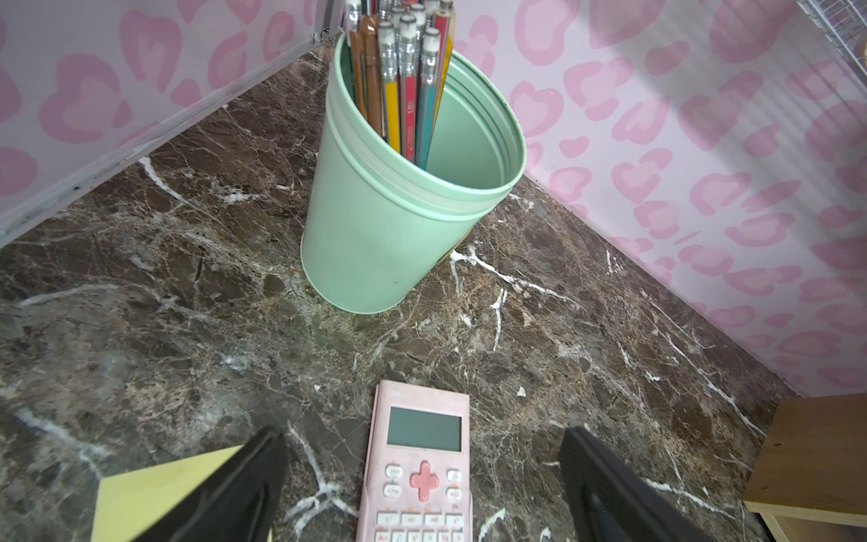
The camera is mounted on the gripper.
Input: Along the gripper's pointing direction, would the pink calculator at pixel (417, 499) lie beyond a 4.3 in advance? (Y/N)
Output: N
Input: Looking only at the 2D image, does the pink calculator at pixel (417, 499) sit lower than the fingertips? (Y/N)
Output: Y
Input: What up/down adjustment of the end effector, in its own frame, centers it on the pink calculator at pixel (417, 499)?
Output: 5.1 in down
